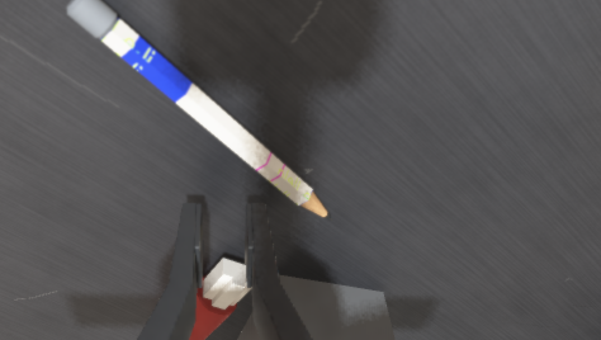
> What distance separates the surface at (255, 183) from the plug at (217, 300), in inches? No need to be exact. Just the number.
2
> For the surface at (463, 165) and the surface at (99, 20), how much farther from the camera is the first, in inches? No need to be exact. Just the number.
2
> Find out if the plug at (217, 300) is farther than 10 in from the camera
no
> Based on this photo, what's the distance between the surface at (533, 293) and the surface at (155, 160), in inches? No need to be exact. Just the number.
6
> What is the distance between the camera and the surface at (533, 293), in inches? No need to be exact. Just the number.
8
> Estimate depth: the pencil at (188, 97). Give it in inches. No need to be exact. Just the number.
5
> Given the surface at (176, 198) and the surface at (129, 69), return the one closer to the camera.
surface at (129, 69)
